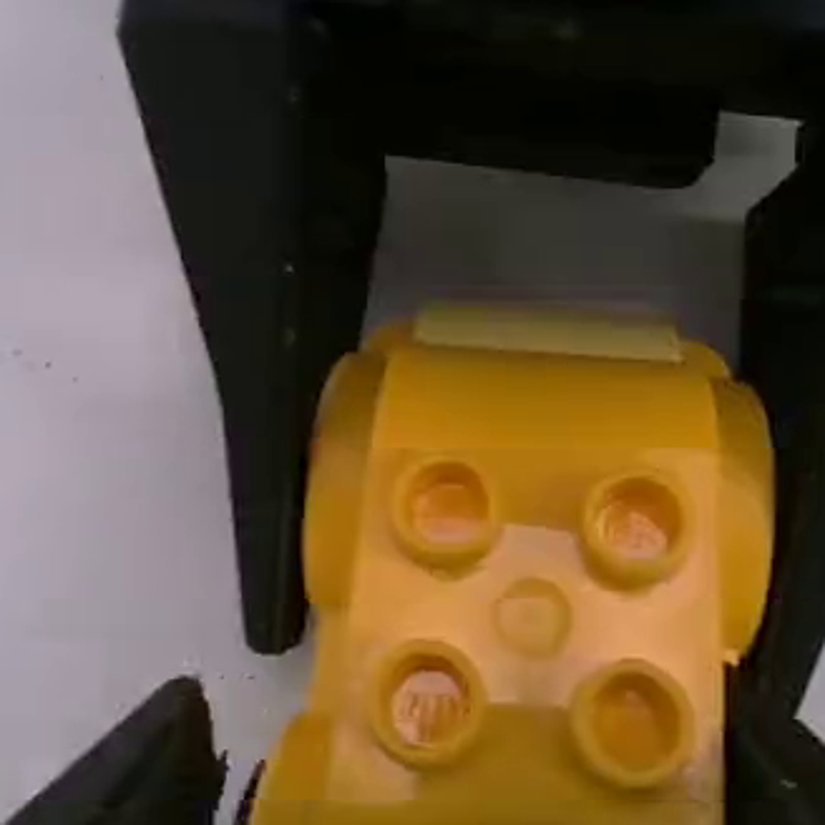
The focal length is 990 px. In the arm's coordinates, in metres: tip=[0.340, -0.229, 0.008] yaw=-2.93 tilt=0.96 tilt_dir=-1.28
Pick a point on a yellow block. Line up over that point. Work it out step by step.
Yellow block: at (539, 531)
Where the gripper would land: (451, 722)
Gap right in the picture ≈ 0.010 m
Gap up in the picture ≈ 0.014 m
Picture right, in the arm's axes = (cos(yaw), sin(yaw)) = (cos(-2.93), sin(-2.93)) = (-0.978, -0.210)
Picture up, in the arm's axes = (-sin(yaw), cos(yaw)) = (0.210, -0.978)
Move = gap right · picture right + gap up · picture up = 0.010 · (-0.978, -0.210) + 0.014 · (0.210, -0.978) = (-0.007, -0.016) m
Goal = tip + move = (0.340, -0.229) + (-0.007, -0.016) = (0.333, -0.245) m
Distance to move = √((-0.007)² + (-0.016)²) = 0.017 m
Lined up already (within 0.02 m)? 0.017 < 0.02, so yes
